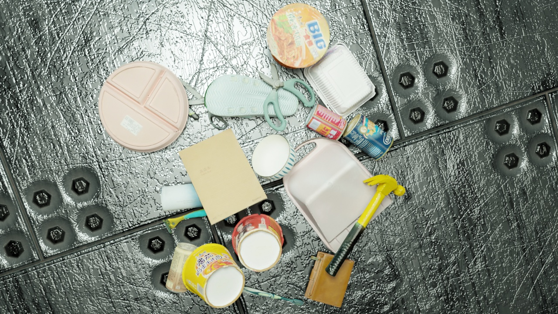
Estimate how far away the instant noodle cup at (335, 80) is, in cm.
103.8
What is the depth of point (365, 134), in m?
1.01
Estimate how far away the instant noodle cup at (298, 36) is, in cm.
99.3
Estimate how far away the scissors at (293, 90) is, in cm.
100.7
